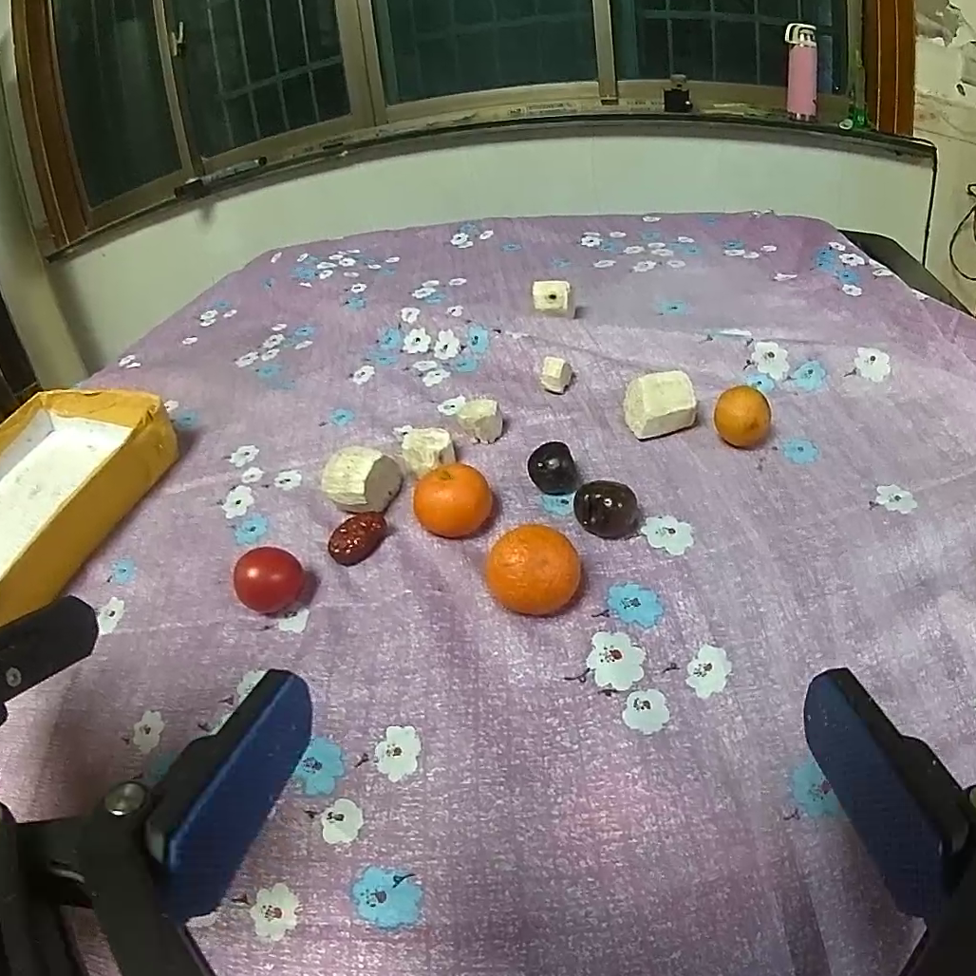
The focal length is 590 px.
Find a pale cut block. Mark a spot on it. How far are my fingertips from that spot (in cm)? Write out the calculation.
Where the fingertips would meet: at (560, 670), depth ~ 12.9 cm
Pale cut block: at (660, 399), depth ~ 28.5 cm
Ahead = object depth - fingertip depth = 28.5 - 12.9 = 15.6 cm
Right of the fingertips ~ 5.1 cm
Down from the fingertips ~ -9.1 cm
Straight-line distance = sqrt(ahead**2 + right**2 + down**2) = sqrt(15.6**2 + 5.1**2 + (-9.1)**2) = 18.8 cm
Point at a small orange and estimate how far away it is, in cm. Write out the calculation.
Location: (534, 571)
Edges: (487, 558), (579, 581)
Apparent size = sqrt((579 - 487)**2 + (581 - 558)**2) = 95 px
Real size ~ 3.4 cm
Depth = focal length * real size / apparent size = 590 * 3.4 / 95 = 21.1 cm
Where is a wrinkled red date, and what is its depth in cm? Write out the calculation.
Location: (354, 540)
Edges: (334, 560), (380, 514)
Apparent size = sqrt((380 - 334)**2 + (560 - 514)**2) = 65 px
Real size ~ 2.9 cm
Depth = focal length * real size / apparent size = 590 * 2.9 / 65 = 26.3 cm
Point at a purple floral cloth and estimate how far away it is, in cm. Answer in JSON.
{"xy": [554, 862], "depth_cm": 14.5}
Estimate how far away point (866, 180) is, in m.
1.006
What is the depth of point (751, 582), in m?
0.220
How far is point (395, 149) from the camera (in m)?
1.130
